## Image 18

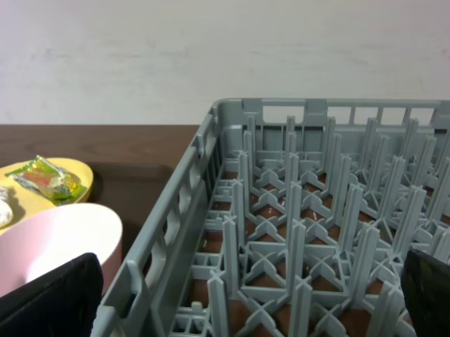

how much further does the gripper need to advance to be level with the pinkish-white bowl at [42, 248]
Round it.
0.17 m.
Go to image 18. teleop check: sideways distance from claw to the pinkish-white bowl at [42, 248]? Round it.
0.21 m to the left.
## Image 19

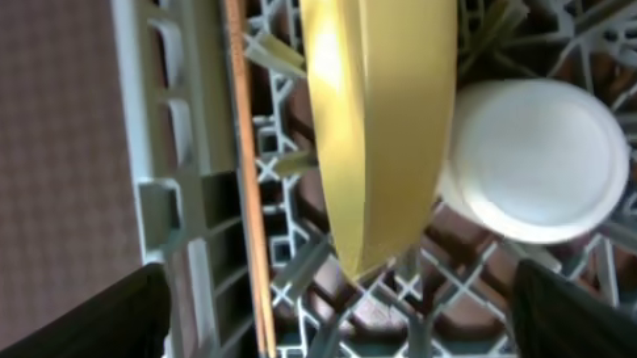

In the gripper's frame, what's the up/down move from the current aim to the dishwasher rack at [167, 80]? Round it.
0.01 m up.
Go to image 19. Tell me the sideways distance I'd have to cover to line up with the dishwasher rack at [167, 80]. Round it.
0.08 m to the left.
